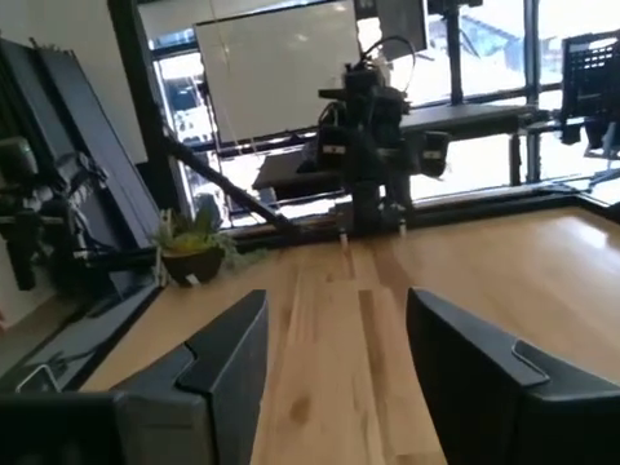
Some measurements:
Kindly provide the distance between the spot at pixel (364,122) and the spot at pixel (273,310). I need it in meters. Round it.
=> Roughly 0.29 m.
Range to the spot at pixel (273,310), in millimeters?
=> Roughly 554 mm.
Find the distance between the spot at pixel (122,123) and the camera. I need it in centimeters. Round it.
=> Roughly 308 cm.
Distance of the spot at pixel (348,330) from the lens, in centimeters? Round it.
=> Roughly 48 cm.
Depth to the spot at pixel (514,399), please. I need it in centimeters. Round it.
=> Roughly 6 cm.
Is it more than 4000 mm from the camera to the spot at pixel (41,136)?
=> No.
